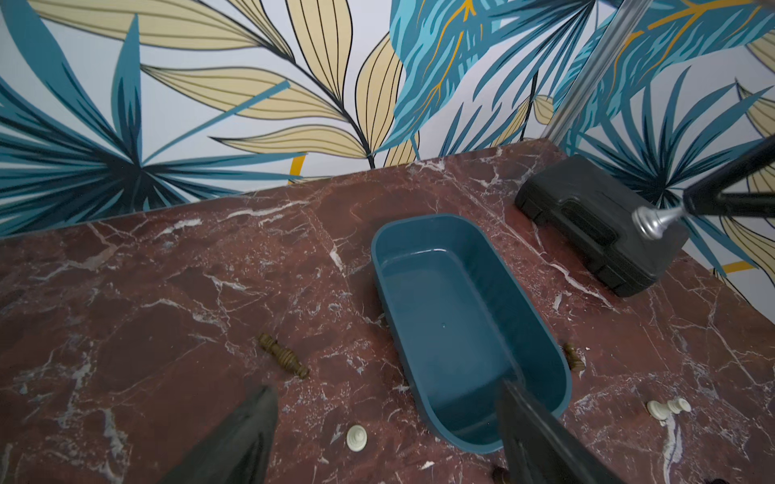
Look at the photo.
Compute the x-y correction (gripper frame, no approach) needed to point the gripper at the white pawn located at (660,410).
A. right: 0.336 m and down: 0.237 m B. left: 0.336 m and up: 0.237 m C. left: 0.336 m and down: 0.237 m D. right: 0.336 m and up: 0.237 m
A

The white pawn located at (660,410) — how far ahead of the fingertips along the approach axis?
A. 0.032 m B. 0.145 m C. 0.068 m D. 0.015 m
B

